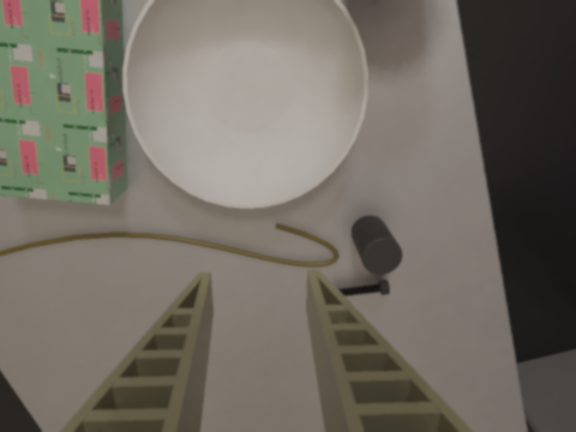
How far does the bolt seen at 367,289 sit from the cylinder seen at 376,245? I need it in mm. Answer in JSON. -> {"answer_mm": 87}
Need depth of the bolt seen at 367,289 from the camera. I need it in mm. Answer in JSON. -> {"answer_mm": 454}
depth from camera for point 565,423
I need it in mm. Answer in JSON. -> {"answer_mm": 1369}
